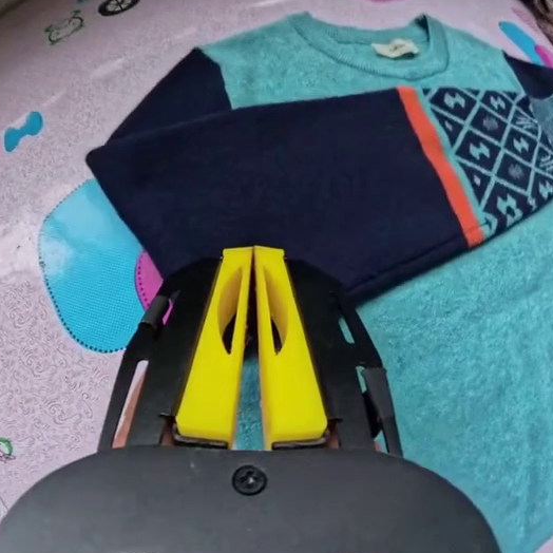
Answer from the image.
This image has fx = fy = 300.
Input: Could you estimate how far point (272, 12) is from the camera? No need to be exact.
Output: It's roughly 10 in from the lens.
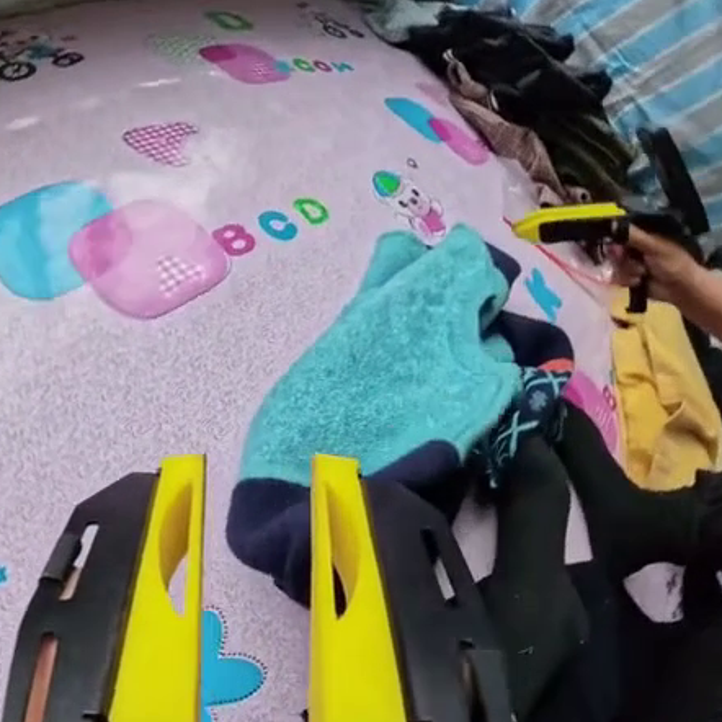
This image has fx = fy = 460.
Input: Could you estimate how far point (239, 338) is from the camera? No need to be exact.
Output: It's roughly 17 in from the lens.
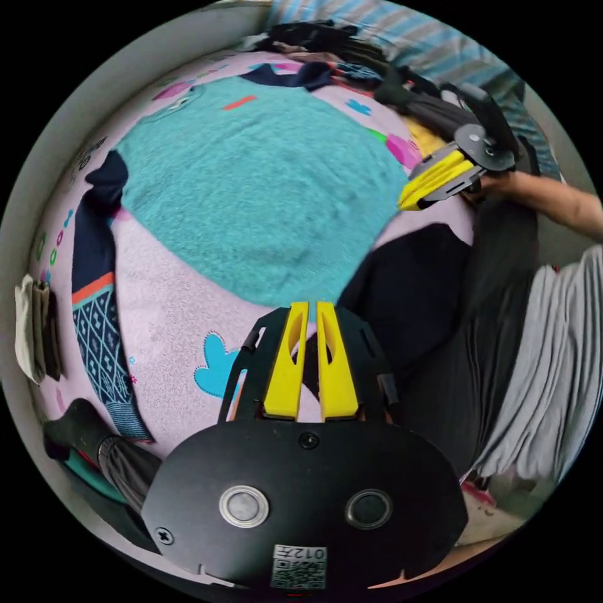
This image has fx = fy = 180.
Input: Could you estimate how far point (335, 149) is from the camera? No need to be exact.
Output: It's roughly 10 in from the lens.
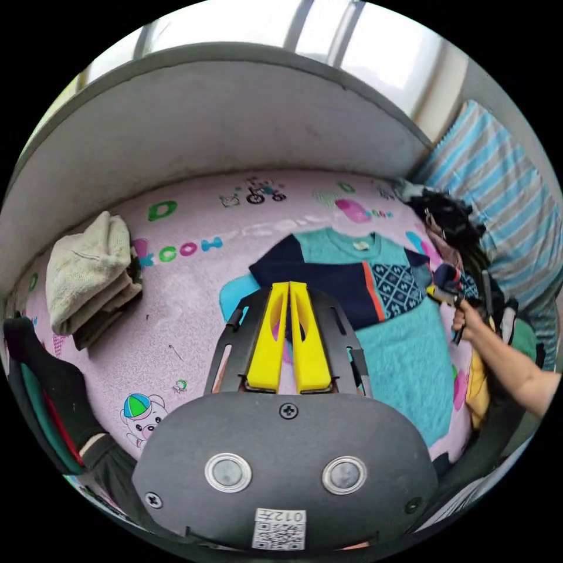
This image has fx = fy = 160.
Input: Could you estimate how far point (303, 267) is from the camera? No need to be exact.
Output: It's roughly 14 in from the lens.
